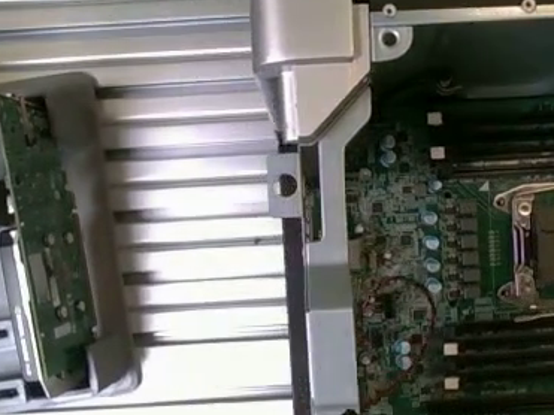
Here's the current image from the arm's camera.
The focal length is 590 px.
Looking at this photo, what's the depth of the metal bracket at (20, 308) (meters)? 0.303 m
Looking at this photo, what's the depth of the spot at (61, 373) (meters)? 0.317 m
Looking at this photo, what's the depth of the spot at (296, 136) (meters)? 0.221 m
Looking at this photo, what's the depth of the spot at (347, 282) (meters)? 0.216 m
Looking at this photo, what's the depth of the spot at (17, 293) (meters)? 0.304 m
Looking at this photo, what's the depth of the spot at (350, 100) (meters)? 0.225 m
